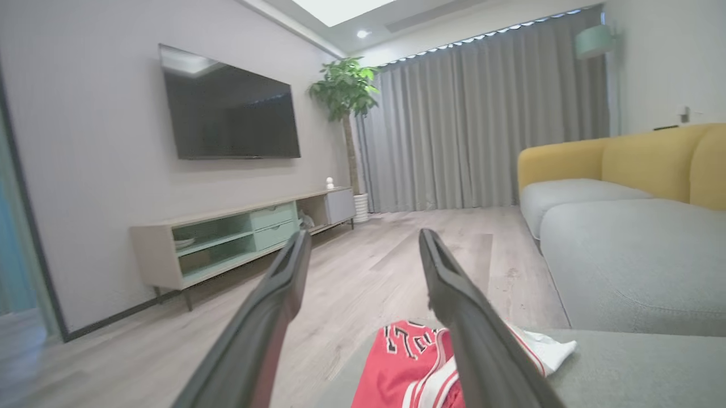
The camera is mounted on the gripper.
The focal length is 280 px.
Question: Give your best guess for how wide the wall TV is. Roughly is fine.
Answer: 0.7 meters.

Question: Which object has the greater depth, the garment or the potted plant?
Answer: The potted plant.

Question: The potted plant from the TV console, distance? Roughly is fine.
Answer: 2.0 meters.

